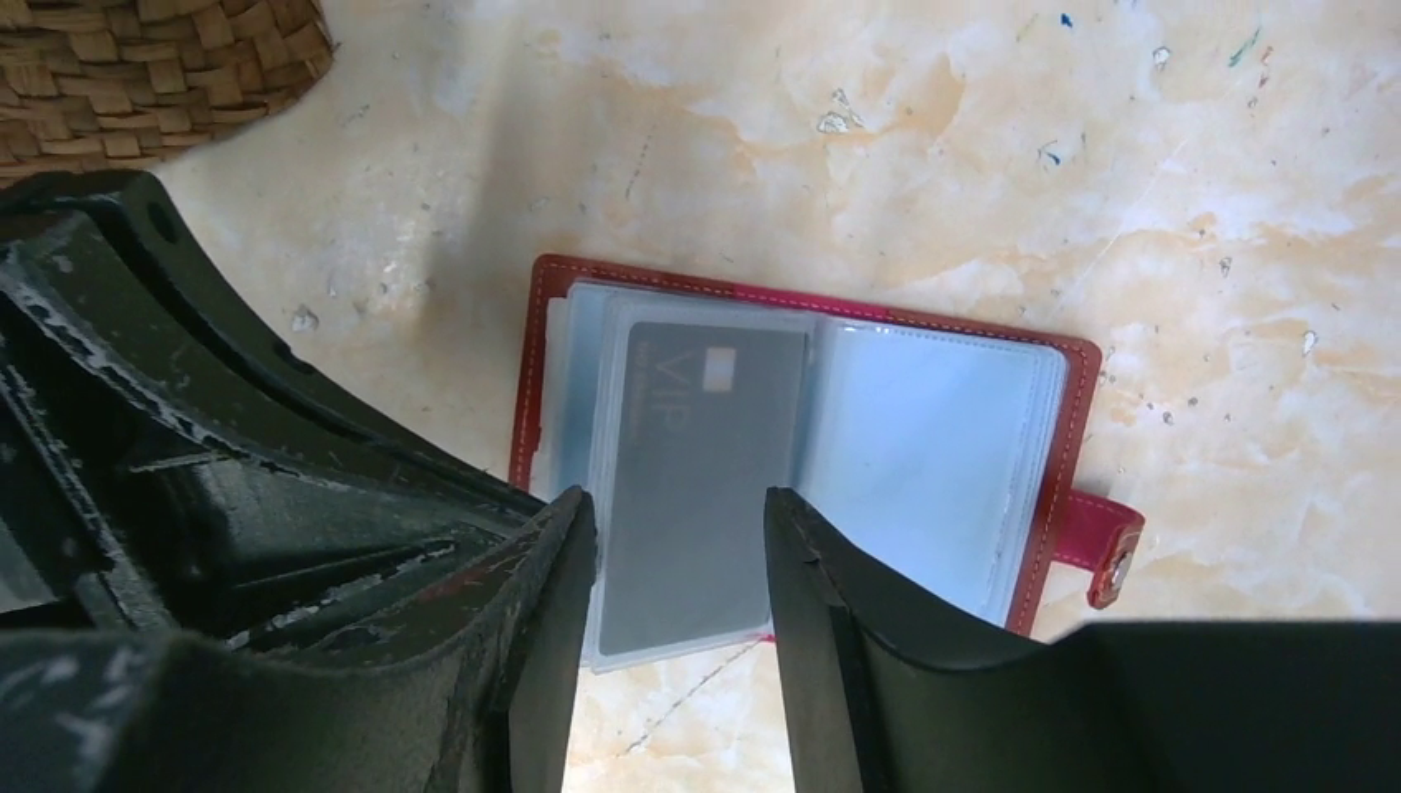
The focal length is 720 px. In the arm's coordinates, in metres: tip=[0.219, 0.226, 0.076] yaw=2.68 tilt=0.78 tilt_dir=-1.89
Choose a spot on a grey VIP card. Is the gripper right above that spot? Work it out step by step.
Grey VIP card: at (694, 463)
Spot straight below the gripper: (702, 468)
Offset right in the image ≈ -0.003 m
Offset up in the image ≈ 0.001 m
Image right, in the arm's axes = (cos(yaw), sin(yaw)) = (cos(2.68), sin(2.68)) = (-0.895, 0.445)
Image up, in the arm's axes = (-sin(yaw), cos(yaw)) = (-0.445, -0.895)
Move = offset right × image right + offset up × image up = -0.003 × (-0.895, 0.445) + 0.001 × (-0.445, -0.895) = (0.002, -0.002) m
Target = tip + move = (0.219, 0.226) + (0.002, -0.002) = (0.221, 0.224) m
Length of the move = √(0.002² + (-0.002)²) = 0.003 m
Lined up (within 0.02 m)? 0.003 < 0.02, so yes
